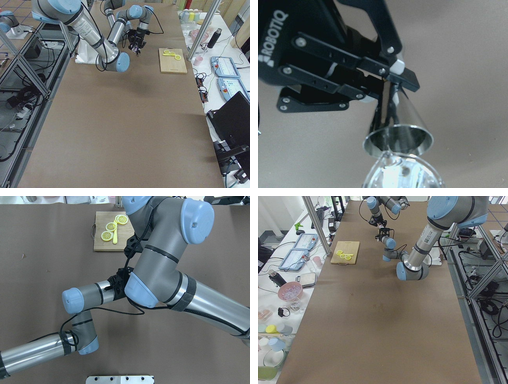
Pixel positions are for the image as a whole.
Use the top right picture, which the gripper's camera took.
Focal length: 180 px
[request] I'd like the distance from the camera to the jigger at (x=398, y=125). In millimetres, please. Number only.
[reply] 100
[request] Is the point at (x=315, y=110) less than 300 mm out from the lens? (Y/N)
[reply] Y
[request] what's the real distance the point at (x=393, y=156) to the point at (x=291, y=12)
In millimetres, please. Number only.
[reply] 101
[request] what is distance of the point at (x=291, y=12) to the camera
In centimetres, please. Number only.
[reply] 9.2
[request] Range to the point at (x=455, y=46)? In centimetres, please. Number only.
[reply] 30.1
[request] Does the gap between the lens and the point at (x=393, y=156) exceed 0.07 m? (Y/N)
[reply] Y
